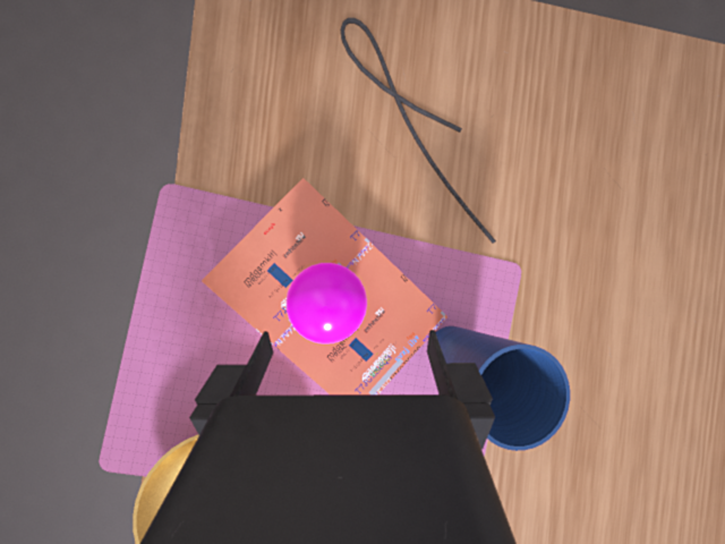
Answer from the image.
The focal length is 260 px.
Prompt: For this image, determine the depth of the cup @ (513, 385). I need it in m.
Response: 0.229

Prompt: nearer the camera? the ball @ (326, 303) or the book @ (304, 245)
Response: ball

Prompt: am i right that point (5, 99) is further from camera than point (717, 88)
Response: Yes.

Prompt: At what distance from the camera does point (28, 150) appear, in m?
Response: 0.950

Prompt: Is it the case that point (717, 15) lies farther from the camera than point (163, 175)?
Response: Yes.

